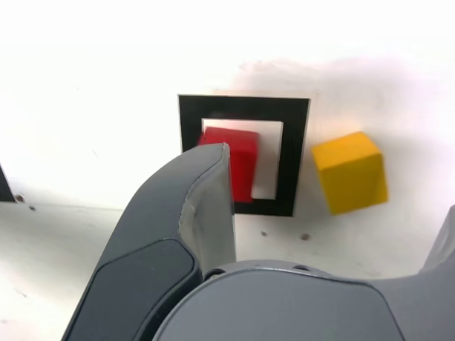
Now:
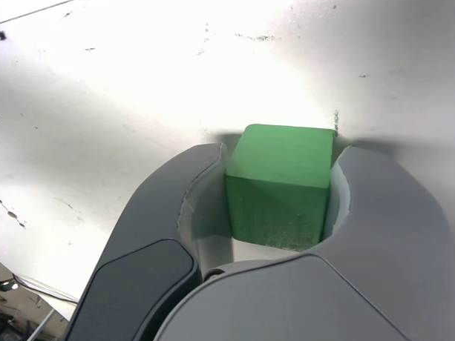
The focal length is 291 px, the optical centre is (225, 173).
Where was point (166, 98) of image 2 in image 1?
hidden
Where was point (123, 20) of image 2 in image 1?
[110, 220]
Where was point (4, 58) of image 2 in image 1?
[25, 216]
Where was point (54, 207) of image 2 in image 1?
[6, 295]
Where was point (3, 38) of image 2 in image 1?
[32, 209]
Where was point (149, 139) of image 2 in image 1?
hidden
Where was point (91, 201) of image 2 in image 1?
[47, 292]
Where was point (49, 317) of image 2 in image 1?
out of view
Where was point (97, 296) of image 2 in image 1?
on the gripper
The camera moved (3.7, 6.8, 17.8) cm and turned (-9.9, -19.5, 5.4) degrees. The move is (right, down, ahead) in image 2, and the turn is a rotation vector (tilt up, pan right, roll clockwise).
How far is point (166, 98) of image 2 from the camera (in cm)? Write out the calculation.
Match in image 1: hidden, so can't triangulate
Depth ~ 14.7 cm
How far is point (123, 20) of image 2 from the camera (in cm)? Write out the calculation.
Match in image 1: (110, 220)
Lens distortion: small
With the camera's turn undone = (110, 220) rotated by (9.9, 19.5, -5.4) degrees = (218, 173)
Parallax in y = 173 - 20 = 153 px
Pixels from centre = 173 - 173 = 0 px
Depth = (focal length * move down - pixels from centre * move ahead) / parallax = (291 * 6.8 - 0 * 17.8) / 153 = (1978.8 - 0) / 153 = 1978.8 / 153 = 12.9 cm
